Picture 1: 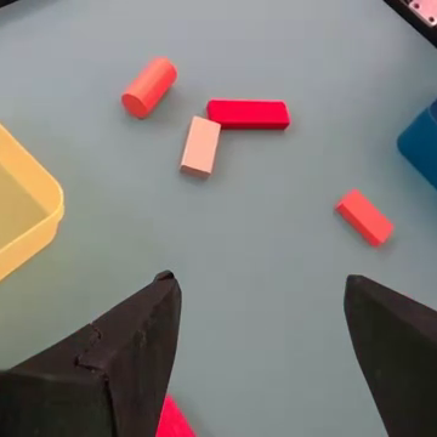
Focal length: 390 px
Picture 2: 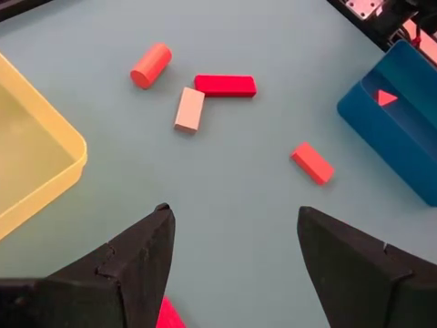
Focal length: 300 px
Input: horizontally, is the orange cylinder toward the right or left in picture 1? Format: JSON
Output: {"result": "left"}
